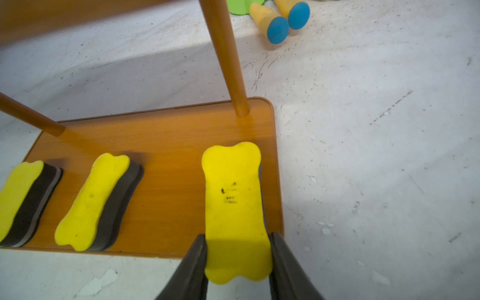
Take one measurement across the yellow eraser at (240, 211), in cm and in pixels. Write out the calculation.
Real span ≈ 3.1 cm
Endpoints: (205, 215), (262, 210)
Apparent span = √((262 - 205)² + (215 - 210)²) = 57 px
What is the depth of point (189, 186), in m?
0.15
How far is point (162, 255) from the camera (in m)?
0.13
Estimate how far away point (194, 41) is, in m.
0.26
